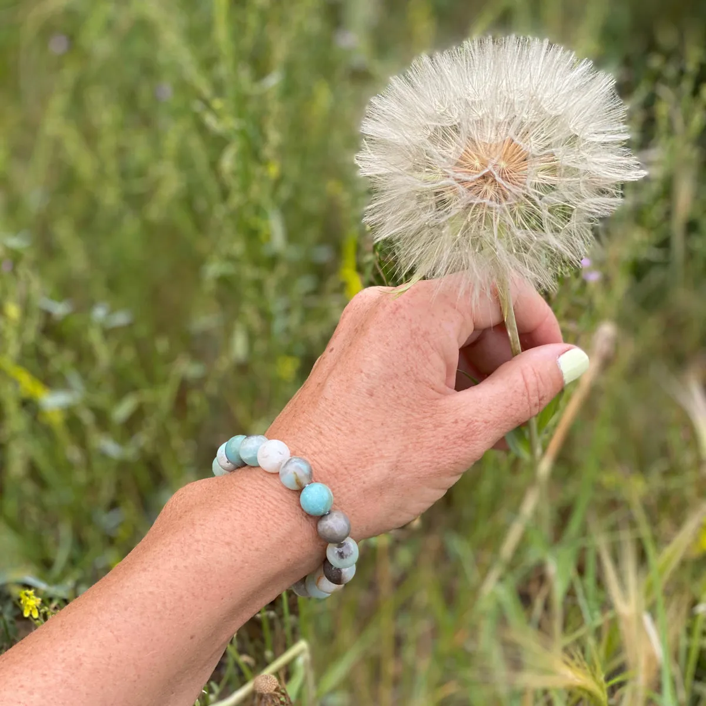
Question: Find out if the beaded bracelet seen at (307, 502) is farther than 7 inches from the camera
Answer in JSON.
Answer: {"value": true}

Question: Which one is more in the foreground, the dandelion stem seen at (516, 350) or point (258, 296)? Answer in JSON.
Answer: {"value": "dandelion stem seen at (516, 350)"}

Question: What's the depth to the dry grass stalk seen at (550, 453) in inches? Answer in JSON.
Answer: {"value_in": 22.2}

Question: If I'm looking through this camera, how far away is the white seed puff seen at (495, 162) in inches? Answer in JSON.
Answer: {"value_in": 15.0}

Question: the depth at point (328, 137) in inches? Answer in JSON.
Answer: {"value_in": 30.4}

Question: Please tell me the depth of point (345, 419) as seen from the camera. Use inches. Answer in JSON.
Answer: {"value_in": 15.9}

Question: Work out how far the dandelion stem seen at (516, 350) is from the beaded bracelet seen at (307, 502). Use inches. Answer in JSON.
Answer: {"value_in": 4.2}

